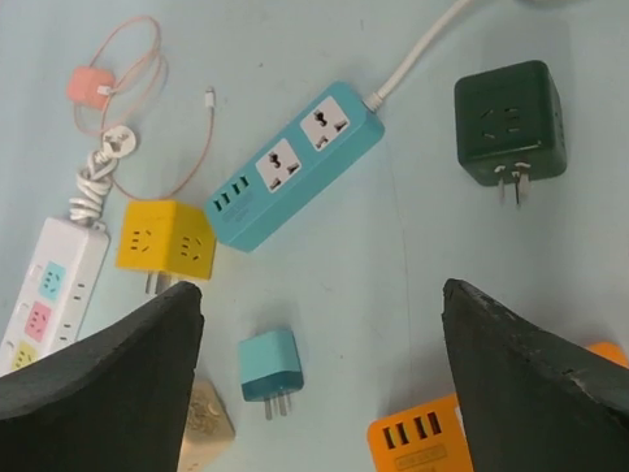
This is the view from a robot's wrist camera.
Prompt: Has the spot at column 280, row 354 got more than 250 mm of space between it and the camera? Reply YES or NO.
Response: YES

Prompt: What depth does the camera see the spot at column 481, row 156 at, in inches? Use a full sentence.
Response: The distance between the lens and the spot at column 481, row 156 is 12.9 in.

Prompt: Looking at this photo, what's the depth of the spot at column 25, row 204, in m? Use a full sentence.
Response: The estimated depth of the spot at column 25, row 204 from the camera is 0.675 m.

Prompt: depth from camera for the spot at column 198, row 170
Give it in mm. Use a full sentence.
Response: Along the camera's viewing axis, the spot at column 198, row 170 is 529 mm out.

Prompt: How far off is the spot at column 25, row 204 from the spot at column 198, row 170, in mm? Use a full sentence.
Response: Measured in 3D, the distance from the spot at column 198, row 170 to the spot at column 25, row 204 is 280 mm.

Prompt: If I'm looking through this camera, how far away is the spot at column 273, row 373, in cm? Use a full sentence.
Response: The distance between the lens and the spot at column 273, row 373 is 40.4 cm.

